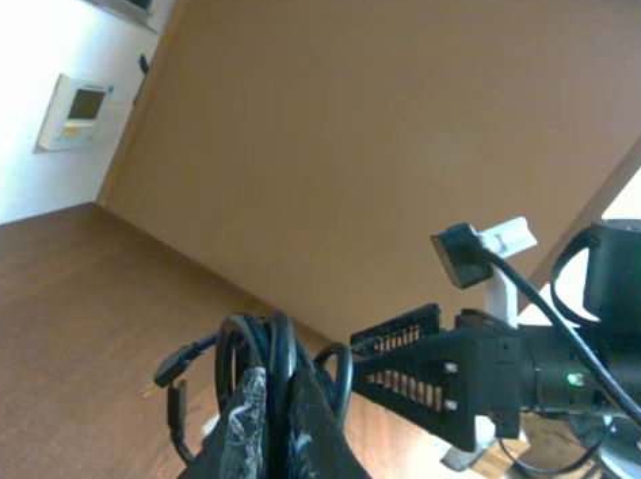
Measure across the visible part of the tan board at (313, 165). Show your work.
Physical span ≈ 97.8 cm
Edges: (115, 165), (638, 165)
Span in pixels = 638 - 115 = 523 px
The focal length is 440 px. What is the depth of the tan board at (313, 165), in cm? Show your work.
Distance from the camera = focal length × physical span / span in pixels = 440 × 97.8 / 523 = 82.3 cm
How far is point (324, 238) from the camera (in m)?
0.88
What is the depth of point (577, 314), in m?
0.29
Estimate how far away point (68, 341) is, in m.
0.55
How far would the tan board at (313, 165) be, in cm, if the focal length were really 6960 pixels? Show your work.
Distance from the camera = focal length × physical span / span in pixels = 6960 × 97.8 / 523 = 1301.5 cm
